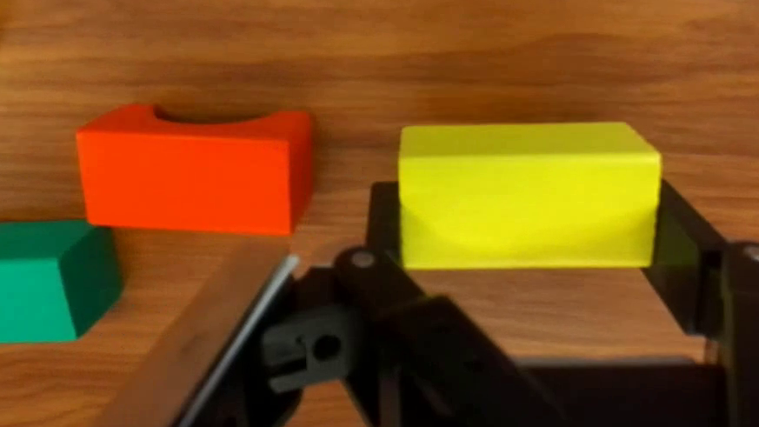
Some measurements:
Q: From where this photo was taken, how far away is the yellow block at (527,195)?
A: 428 mm B: 726 mm C: 149 mm D: 252 mm
A: C
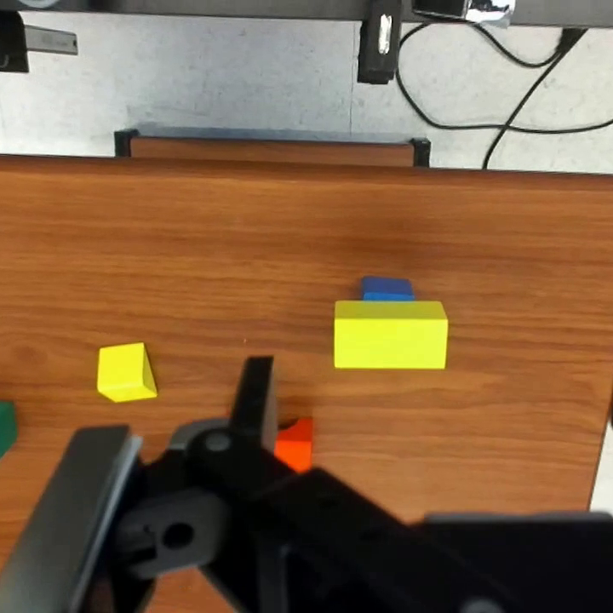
Q: From where this photo was taken, how far away is the blue block at (381,288)?
A: 220 mm B: 368 mm
A: B
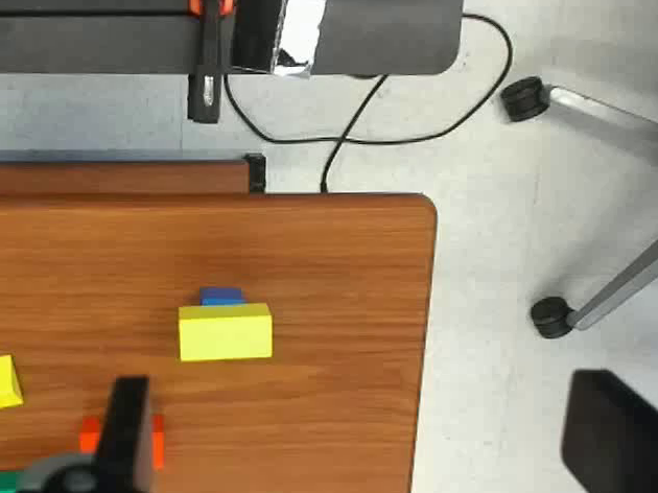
Q: From where this photo was taken, how far away is the yellow block at (220,329)?
A: 273 mm B: 486 mm
A: B
